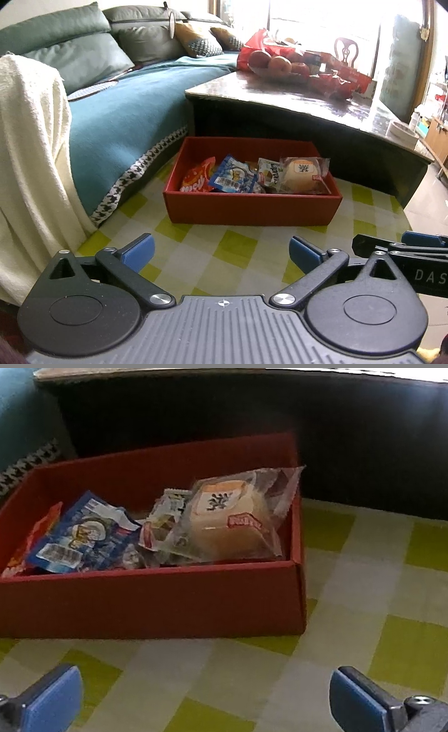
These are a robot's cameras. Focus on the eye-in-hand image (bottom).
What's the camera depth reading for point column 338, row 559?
About 38.2 cm.
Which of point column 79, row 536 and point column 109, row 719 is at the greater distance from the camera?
Point column 79, row 536.
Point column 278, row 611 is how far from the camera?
About 31.6 cm.
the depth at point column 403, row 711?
About 9.2 cm.
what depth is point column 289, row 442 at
About 41.9 cm.
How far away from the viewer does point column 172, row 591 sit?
About 31.6 cm.
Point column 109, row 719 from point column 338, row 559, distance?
About 22.1 cm.
